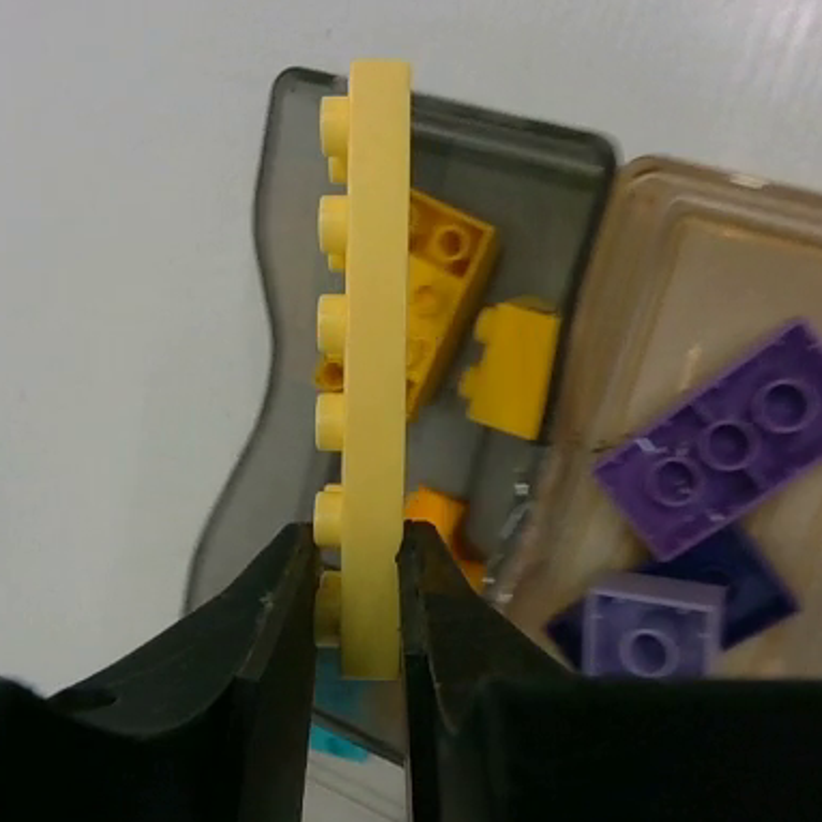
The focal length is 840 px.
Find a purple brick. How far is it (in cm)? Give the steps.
Pixel: (786, 406)
Opposite edges: (699, 391), (771, 492)
Apparent size = √((771 - 699)² + (492 - 391)²) = 124 px
Real size ≈ 3.0 cm
Depth = focal length × real size / apparent size = 840 × 3.0 / 124 = 20.3 cm
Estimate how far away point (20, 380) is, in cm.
32.4
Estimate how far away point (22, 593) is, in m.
0.352
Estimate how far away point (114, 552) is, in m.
0.326
